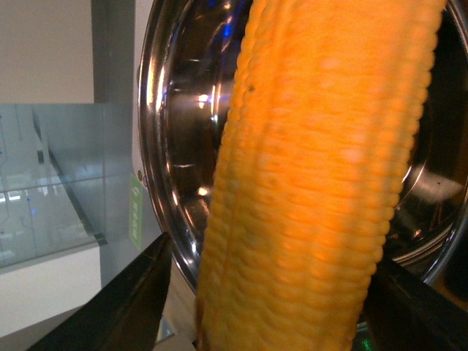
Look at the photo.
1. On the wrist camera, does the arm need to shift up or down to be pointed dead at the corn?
up
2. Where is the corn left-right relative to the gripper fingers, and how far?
right 1.1 cm
